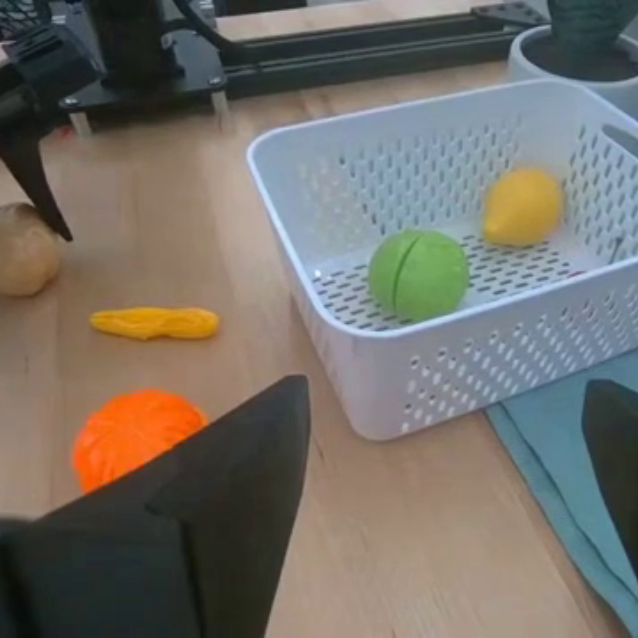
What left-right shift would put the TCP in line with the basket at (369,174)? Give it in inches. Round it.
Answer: left 1 inch
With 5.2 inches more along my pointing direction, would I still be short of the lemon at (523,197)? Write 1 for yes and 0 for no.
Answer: 1
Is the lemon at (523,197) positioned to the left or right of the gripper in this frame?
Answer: right
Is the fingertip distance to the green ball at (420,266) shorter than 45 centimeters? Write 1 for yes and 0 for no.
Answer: 1
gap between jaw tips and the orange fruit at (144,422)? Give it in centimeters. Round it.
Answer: about 17 centimeters
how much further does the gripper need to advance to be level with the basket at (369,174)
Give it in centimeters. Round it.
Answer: about 23 centimeters
